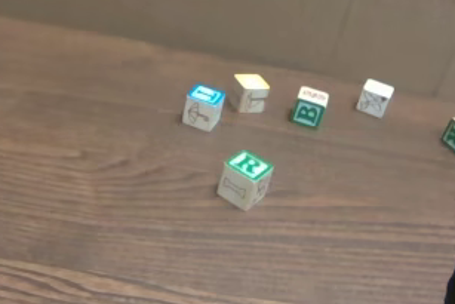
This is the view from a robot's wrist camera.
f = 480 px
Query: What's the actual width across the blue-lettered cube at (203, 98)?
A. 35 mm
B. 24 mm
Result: A
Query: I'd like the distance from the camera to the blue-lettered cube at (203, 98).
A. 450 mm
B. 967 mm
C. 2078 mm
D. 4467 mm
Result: A
